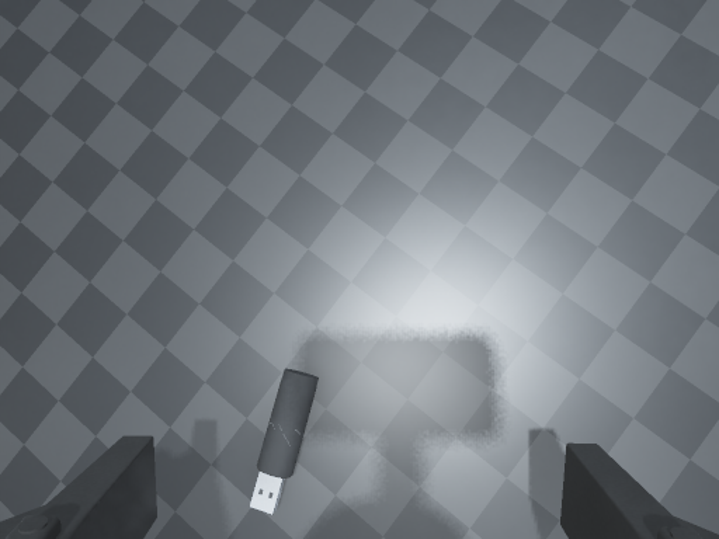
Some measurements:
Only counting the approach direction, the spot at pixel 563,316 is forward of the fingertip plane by 5 cm.
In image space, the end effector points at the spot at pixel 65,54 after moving up.
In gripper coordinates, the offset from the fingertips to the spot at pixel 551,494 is 6 cm to the right, 2 cm down and 3 cm forward.
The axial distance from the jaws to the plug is 4 cm.
